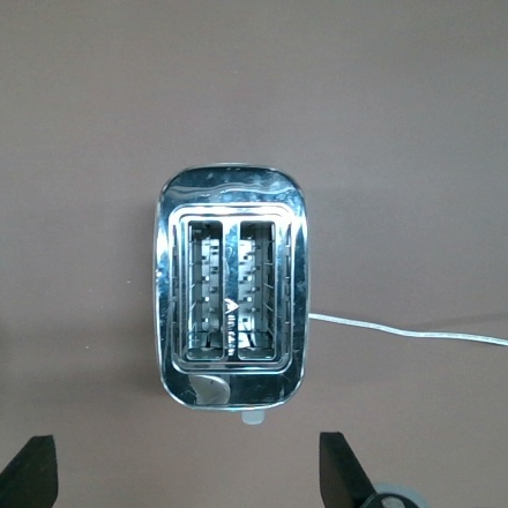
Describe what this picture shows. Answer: A shiny two-slot toaster with a pale cord sits on a plain brownish-grey surface, seen from above, with dark gripper fingers at the bottom edge.
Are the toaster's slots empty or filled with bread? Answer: Both of the toaster's slots are empty.
Can you tell how far the toaster seen at (231, 290) is from the camera? I need it in cm. Answer: 44.6 cm.
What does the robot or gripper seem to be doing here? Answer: The gripper seems to be held open above a toaster, perhaps about to reach for it.
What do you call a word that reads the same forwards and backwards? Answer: A palindrome
More than 20 cm wide: is that true of the toaster seen at (231, 290)? Answer: No.
